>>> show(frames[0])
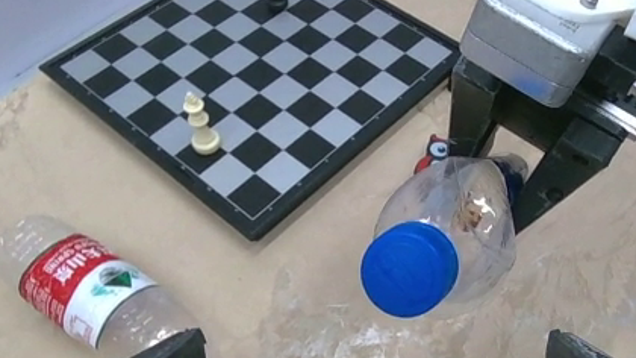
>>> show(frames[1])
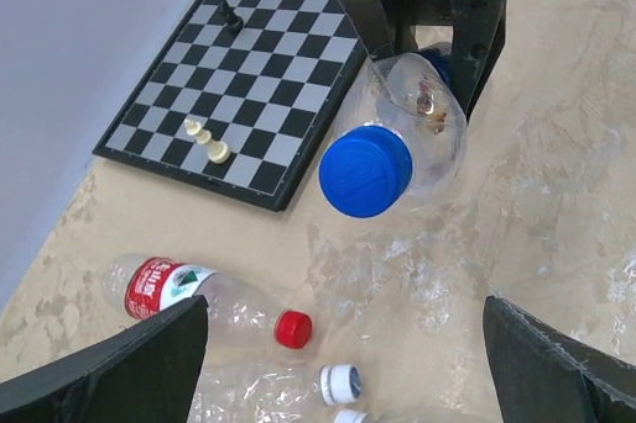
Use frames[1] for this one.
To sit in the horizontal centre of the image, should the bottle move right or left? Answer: right
